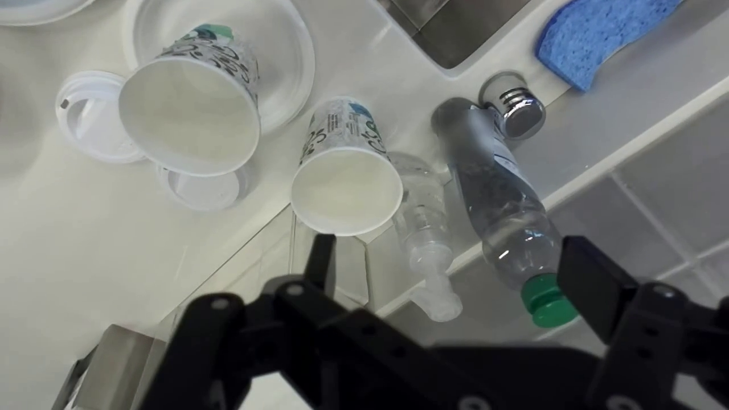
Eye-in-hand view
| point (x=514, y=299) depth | 0.326 m |
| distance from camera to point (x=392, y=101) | 0.398 m |
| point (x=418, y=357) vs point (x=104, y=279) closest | Point (x=418, y=357) |
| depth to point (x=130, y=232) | 0.473 m |
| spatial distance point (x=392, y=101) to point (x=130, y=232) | 0.328 m |
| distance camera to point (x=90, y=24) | 0.331 m |
